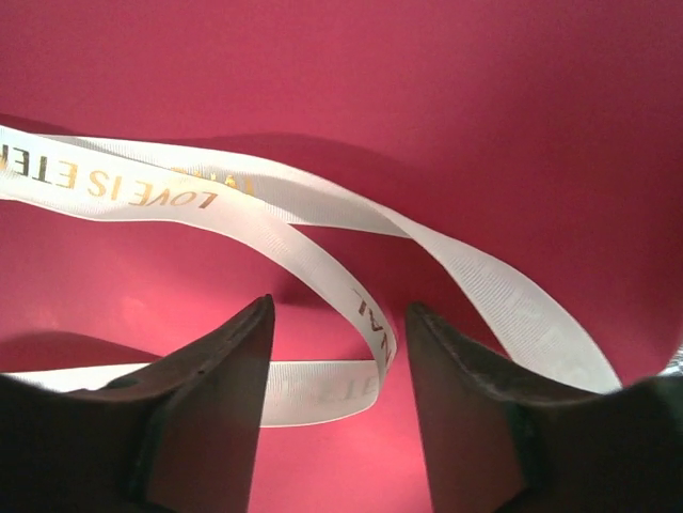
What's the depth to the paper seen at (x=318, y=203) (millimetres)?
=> The camera is separated from the paper seen at (x=318, y=203) by 139 millimeters.
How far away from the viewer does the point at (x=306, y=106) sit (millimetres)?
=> The distance between the lens and the point at (x=306, y=106) is 124 millimeters.
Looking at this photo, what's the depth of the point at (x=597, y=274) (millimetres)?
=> The z-distance from the camera to the point at (x=597, y=274) is 125 millimeters.
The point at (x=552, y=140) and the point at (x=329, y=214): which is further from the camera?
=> Between the point at (x=552, y=140) and the point at (x=329, y=214), the object deeper in the scene is the point at (x=329, y=214).
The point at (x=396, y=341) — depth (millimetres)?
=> From the viewpoint of this photo, the point at (x=396, y=341) is 152 millimeters away.
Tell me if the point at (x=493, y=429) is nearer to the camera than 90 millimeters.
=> Yes
